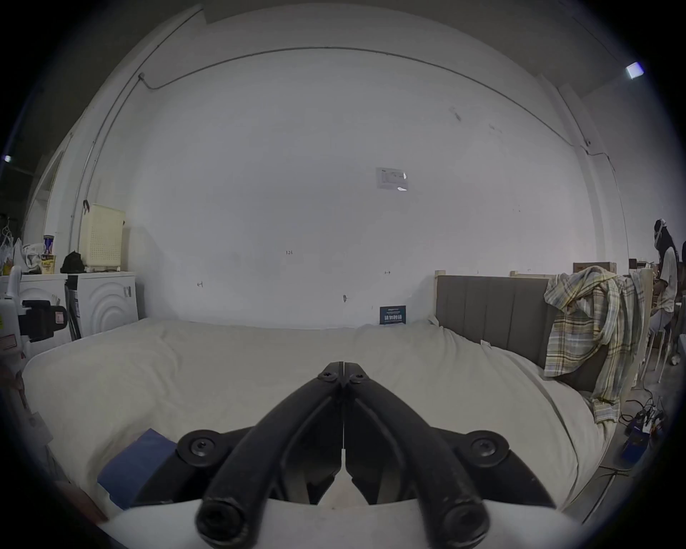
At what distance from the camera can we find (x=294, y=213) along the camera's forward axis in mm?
1214

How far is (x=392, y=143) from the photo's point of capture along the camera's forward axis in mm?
1257

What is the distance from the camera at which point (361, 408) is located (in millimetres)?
70

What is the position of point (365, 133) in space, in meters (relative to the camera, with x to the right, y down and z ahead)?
(0.166, -1.026, 1.240)

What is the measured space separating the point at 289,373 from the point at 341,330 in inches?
21.24

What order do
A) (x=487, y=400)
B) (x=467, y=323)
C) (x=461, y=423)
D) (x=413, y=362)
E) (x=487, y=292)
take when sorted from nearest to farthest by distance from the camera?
(x=461, y=423)
(x=487, y=400)
(x=413, y=362)
(x=487, y=292)
(x=467, y=323)

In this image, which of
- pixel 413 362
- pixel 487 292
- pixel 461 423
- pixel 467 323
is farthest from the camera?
pixel 467 323

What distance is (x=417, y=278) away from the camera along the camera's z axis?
50.40 inches

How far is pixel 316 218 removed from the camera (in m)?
1.225

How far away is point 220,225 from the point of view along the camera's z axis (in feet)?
3.858

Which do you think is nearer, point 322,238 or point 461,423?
point 461,423

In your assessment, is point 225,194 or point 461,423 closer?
point 461,423

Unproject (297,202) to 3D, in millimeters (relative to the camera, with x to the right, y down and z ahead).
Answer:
(-287, -456, 1214)

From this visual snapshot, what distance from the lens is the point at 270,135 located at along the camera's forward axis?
1.190 m

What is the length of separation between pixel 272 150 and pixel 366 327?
1.337 m

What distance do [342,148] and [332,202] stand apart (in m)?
0.421

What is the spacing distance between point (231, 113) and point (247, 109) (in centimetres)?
14.8

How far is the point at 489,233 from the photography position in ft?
4.368

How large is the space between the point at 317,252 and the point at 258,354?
698 millimetres

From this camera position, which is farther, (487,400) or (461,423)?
(487,400)

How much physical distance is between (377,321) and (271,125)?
1.598m

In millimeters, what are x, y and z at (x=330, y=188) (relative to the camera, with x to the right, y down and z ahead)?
(-78, -555, 1229)

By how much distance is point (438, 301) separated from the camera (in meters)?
1.166
